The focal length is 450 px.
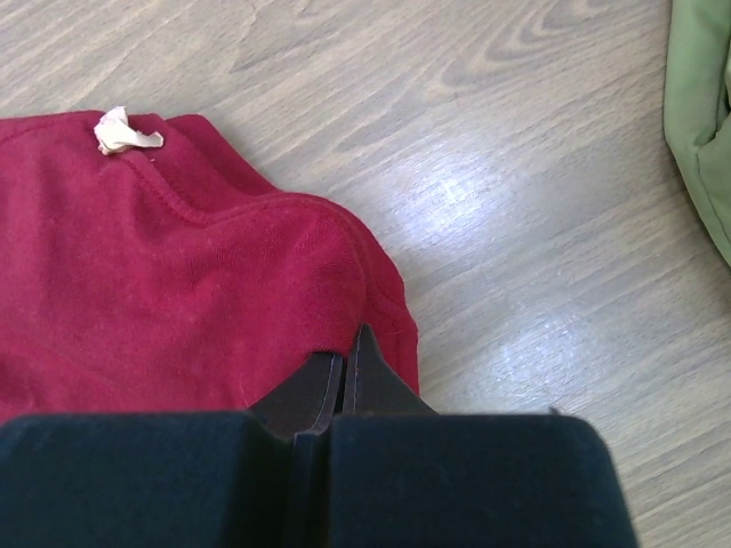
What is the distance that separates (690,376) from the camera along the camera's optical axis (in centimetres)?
20.2

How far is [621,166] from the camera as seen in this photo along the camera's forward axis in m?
0.201

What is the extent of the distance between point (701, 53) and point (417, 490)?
0.234 m

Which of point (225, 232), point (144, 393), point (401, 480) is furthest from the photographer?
point (144, 393)

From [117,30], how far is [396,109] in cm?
14.2

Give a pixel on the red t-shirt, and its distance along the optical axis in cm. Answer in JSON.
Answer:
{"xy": [171, 263], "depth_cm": 18.5}

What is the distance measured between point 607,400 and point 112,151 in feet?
0.814

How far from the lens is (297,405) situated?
0.270ft

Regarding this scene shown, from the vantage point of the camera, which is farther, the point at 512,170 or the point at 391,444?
the point at 512,170

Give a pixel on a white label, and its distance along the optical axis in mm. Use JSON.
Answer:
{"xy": [123, 133], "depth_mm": 188}

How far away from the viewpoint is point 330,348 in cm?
11.6

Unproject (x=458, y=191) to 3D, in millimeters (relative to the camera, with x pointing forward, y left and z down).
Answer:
(207, -41, -39)

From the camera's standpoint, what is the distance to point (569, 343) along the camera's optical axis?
206 millimetres

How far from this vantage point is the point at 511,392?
0.208 meters

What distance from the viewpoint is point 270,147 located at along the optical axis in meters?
0.212

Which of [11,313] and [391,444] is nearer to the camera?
[391,444]

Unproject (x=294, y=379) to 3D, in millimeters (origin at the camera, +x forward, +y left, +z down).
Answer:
(97, 16, 22)

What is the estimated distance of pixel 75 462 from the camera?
3.2cm

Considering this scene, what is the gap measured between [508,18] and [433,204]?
91mm
